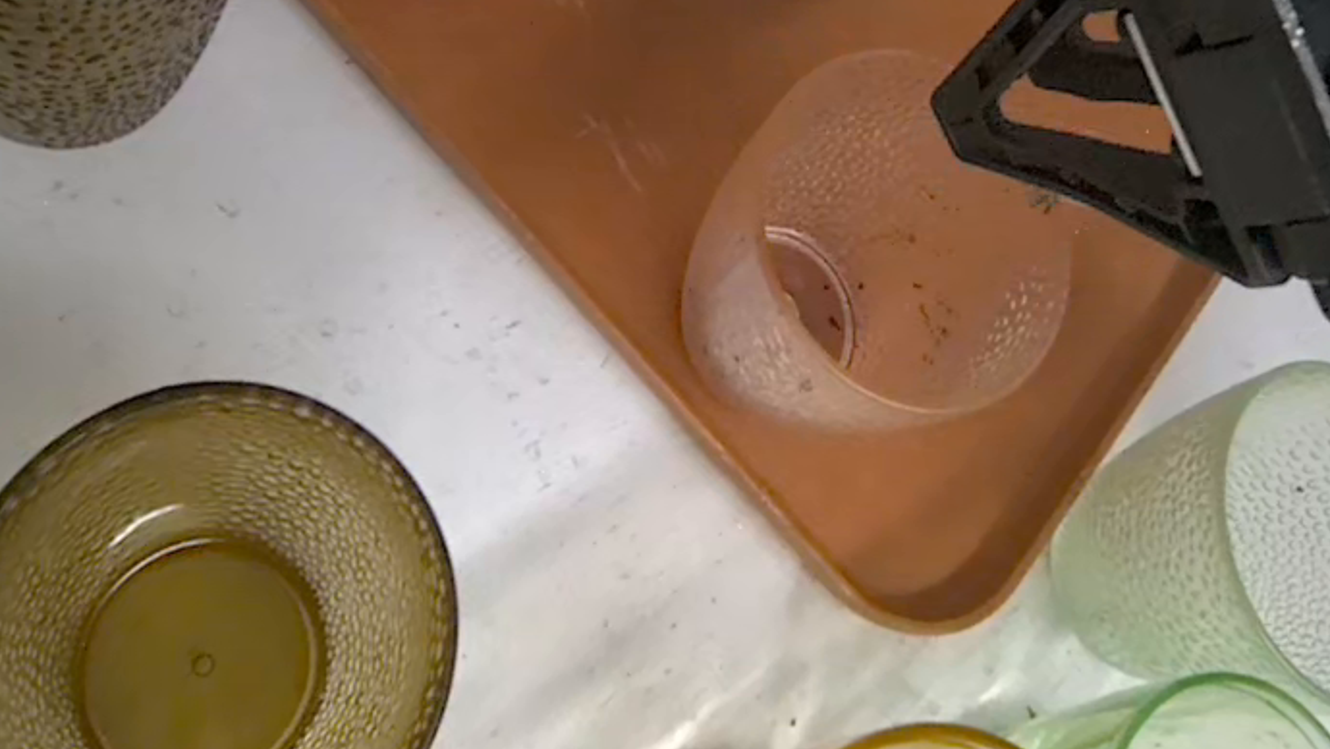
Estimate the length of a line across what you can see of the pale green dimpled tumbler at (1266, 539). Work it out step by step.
True span ~ 6.7 cm
Edges: (1242, 673), (1298, 363)
Span in pixels = sqrt((1298 - 1242)**2 + (673 - 363)**2) = 315 px
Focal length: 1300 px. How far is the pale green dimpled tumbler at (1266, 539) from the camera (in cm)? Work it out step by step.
Distance from the camera = focal length * true span / span in pixels = 1300 * 6.7 / 315 = 27.7 cm
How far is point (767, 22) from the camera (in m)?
0.365
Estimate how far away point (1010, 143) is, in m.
0.256
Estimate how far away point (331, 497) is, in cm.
23.7
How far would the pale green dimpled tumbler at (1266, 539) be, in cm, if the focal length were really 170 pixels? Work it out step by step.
Distance from the camera = focal length * true span / span in pixels = 170 * 6.7 / 315 = 3.6 cm
